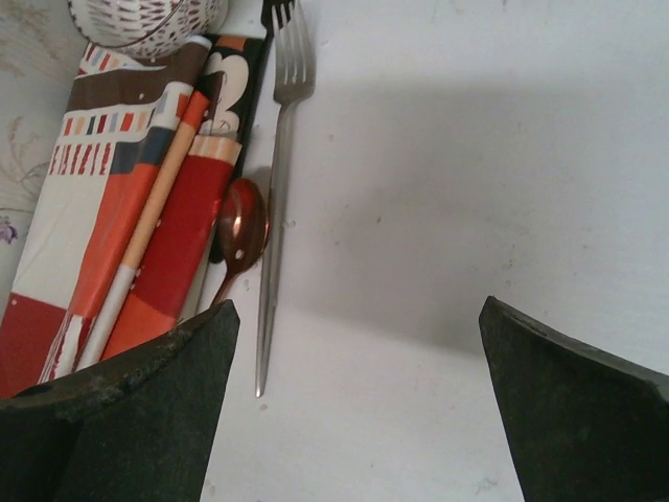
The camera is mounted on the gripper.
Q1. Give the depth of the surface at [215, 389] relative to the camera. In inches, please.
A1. Roughly 4.5 in

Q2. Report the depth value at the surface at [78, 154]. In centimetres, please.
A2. Roughly 29.5 cm

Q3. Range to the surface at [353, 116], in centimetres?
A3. Roughly 22.8 cm

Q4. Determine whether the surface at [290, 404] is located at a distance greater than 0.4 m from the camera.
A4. No

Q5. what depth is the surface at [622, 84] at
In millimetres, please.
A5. Roughly 178 mm

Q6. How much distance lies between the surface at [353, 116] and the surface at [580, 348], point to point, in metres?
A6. Roughly 0.176 m

